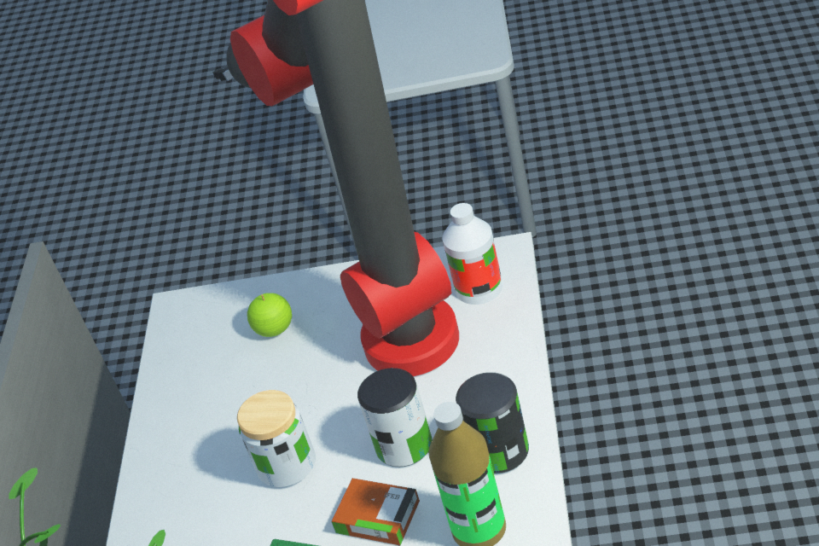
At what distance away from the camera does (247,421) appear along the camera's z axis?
5.391ft

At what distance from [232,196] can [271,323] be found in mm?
1526

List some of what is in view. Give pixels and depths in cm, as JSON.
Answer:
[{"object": "bottle", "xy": [472, 257], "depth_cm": 180.9}]

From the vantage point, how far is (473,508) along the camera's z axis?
4.957 ft

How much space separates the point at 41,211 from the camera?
347.0 centimetres

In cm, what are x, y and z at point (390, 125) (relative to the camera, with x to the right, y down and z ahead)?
(-2.2, -17.1, 155.9)

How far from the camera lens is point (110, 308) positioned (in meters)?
3.12

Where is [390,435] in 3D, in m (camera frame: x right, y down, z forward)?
(-0.023, 0.198, 1.636)

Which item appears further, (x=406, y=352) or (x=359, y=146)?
(x=406, y=352)

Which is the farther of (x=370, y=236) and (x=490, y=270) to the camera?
(x=490, y=270)

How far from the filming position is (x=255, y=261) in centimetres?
314.4

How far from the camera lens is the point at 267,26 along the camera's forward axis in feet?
5.06

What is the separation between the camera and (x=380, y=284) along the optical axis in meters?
1.71

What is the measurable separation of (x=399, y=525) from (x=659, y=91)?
1.99 m

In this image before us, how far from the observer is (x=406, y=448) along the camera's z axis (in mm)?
1654

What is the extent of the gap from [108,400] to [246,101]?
1.67 metres

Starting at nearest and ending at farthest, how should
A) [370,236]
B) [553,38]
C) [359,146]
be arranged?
[359,146], [370,236], [553,38]

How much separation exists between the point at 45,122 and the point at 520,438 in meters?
2.54
